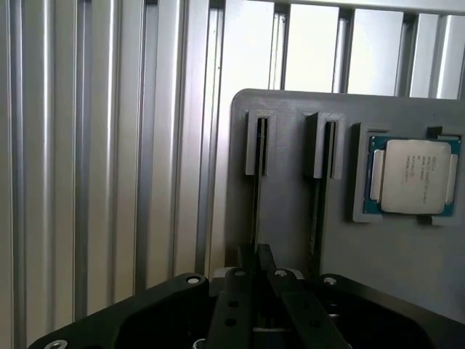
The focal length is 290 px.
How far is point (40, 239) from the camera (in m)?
0.184
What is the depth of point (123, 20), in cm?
17.4
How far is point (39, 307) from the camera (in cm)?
18.7
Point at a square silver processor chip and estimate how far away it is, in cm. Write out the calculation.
Pixel: (415, 174)
Edge pixels: (412, 214), (419, 140)
Apparent size = sqrt((419 - 412)**2 + (214 - 140)**2) = 74 px
Actual size ~ 4.2 cm
Distance = focal length * actual size / apparent size = 290 * 4.2 / 74 = 16.5 cm
